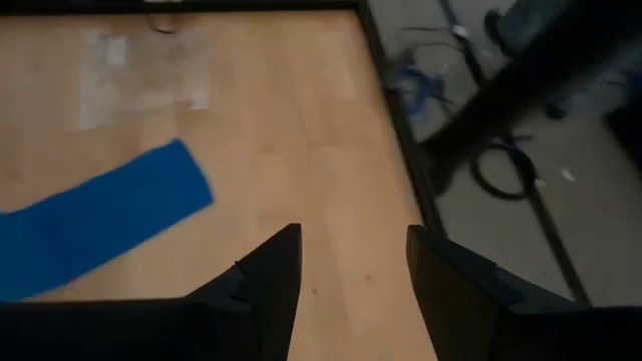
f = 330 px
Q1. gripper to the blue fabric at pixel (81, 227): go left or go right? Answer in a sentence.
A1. To line up with the blue fabric at pixel (81, 227), the gripper must shift left.

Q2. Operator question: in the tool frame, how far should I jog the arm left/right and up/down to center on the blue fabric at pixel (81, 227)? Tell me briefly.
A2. Move the gripper 11.1 in left and 4.7 in down.

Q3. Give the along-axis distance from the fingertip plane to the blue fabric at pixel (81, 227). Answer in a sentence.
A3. The approach-axis offset between the TCP and the blue fabric at pixel (81, 227) is 8.9 in.

